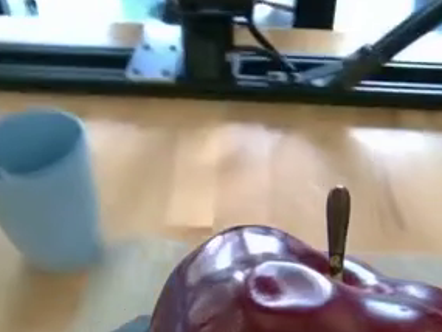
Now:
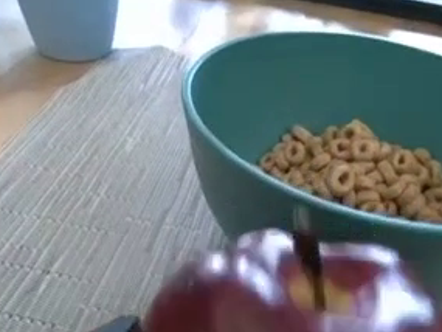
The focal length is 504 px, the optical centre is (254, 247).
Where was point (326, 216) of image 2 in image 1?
out of view
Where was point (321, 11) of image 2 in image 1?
[280, 118]
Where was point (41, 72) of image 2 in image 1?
[40, 294]
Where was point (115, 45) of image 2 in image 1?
[98, 232]
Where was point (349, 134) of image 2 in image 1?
out of view
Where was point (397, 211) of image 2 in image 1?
out of view
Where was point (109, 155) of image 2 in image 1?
out of view
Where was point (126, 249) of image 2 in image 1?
out of view
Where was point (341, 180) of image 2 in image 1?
out of view
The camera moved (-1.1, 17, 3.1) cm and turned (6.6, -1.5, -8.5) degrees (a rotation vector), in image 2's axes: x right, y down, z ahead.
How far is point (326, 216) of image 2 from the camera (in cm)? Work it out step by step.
Match in image 1: out of view, so can't triangulate
Estimated depth ≈ 13.8 cm
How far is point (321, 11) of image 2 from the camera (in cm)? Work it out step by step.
Match in image 1: (280, 118)
Lens distortion: small
With the camera's turn undone = (280, 118) rotated by (-6.6, 1.5, 8.5) degrees = (307, 184)
Disparity in y = 184 - 11 = 173 px
Pixels from centre = 184 - 247 = -63 px
Depth = (focal length * move down - pixels from centre * move ahead) / disparity = (504 * 17 - (-63) * 3.1) / 173 = (8568 - (-195.3)) / 173 = 8763.3 / 173 = 50.7 cm
